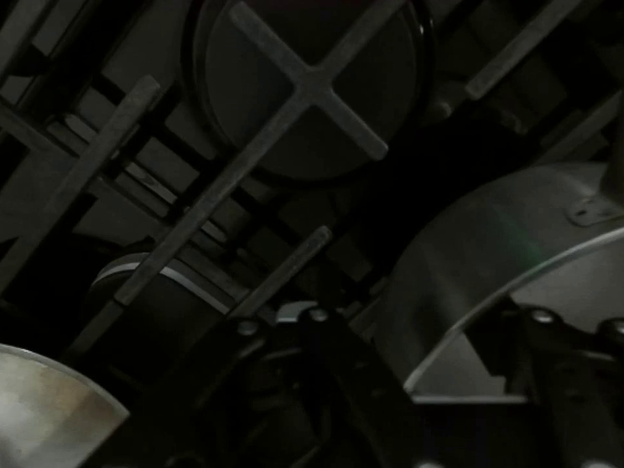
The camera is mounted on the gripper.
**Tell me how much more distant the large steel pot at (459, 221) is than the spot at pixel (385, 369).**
about 8.4cm

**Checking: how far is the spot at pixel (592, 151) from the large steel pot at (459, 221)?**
about 11.6cm

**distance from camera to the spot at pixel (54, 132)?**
about 23.4cm

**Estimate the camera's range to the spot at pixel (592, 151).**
about 24.6cm

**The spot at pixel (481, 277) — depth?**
about 14.3cm

